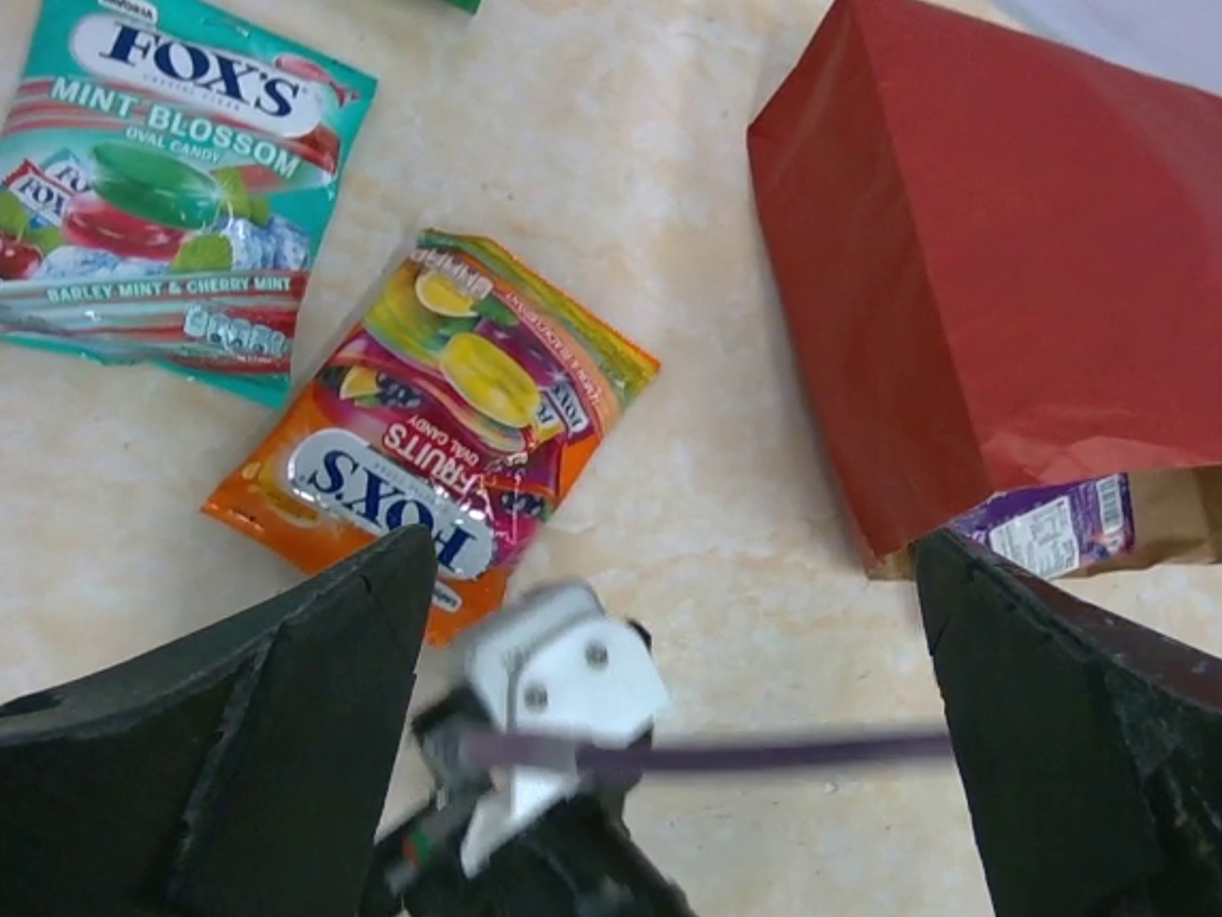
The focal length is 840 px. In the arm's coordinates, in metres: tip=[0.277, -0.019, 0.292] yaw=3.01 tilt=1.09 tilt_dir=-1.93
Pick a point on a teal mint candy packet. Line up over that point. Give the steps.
Teal mint candy packet: at (159, 195)
Going straight down, the gripper lands at: (462, 570)
Error right in the image ≈ -0.134 m
Error up in the image ≈ 0.153 m
Image right, in the arm's axes = (cos(yaw), sin(yaw)) = (cos(3.01), sin(3.01)) = (-0.991, 0.131)
Image up, in the arm's axes = (-sin(yaw), cos(yaw)) = (-0.131, -0.991)
Move = error right × image right + error up × image up = -0.134 × (-0.991, 0.131) + 0.153 × (-0.131, -0.991) = (0.113, -0.169) m
Goal = tip + move = (0.277, -0.019) + (0.113, -0.169) = (0.390, -0.188) m
Length of the move = √(0.113² + (-0.169)²) = 0.203 m
Already lined up (within 0.02 m)? 0.203 ≥ 0.02, so no
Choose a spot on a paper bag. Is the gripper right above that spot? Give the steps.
Paper bag: at (1060, 291)
Going straight down, the gripper lands at: (462, 570)
Error right in the image ≈ 0.217 m
Error up in the image ≈ 0.113 m
Image right, in the arm's axes = (cos(yaw), sin(yaw)) = (cos(3.01), sin(3.01)) = (-0.991, 0.131)
Image up, in the arm's axes = (-sin(yaw), cos(yaw)) = (-0.131, -0.991)
Move = error right × image right + error up × image up = 0.217 × (-0.991, 0.131) + 0.113 × (-0.131, -0.991) = (-0.230, -0.084) m
Goal = tip + move = (0.277, -0.019) + (-0.230, -0.084) = (0.047, -0.103) m
Length of the move = √((-0.230)² + (-0.084)²) = 0.245 m
Lined up (within 0.02 m)? 0.245 ≥ 0.02, so no
